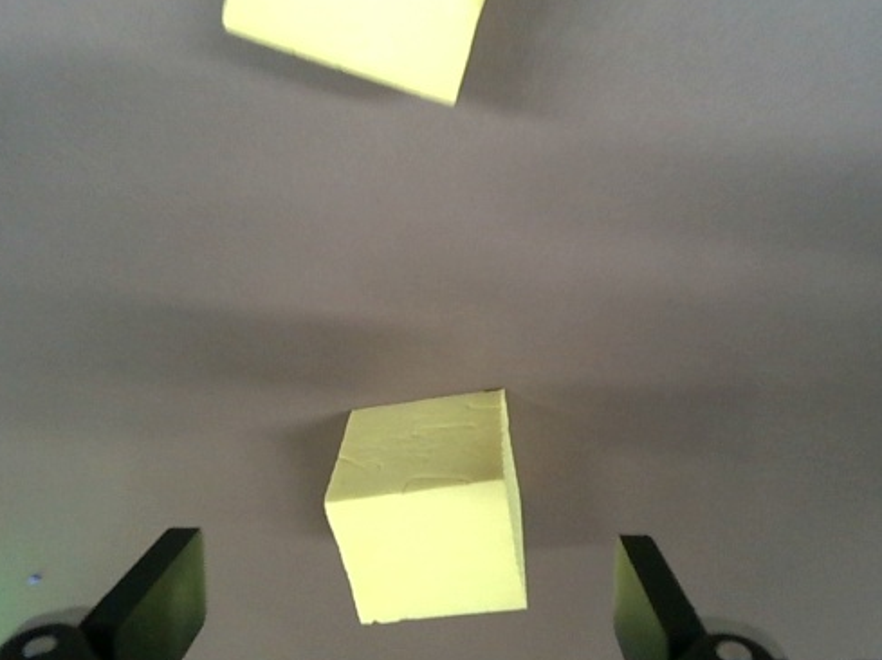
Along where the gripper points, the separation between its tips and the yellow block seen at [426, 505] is 7.3 centimetres.
